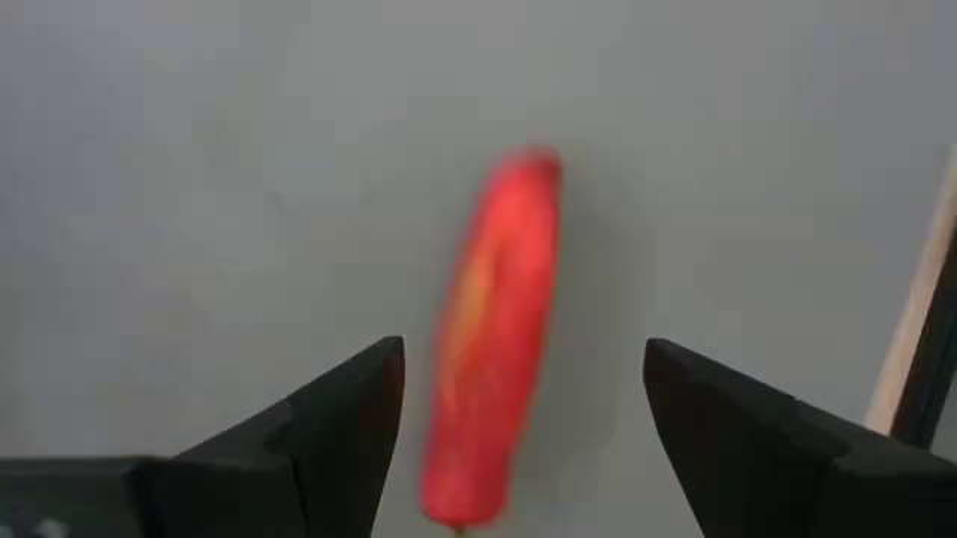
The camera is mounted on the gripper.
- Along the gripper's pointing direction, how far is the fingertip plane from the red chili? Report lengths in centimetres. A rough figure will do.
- 3 cm.
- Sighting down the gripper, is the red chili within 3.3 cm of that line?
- Yes.
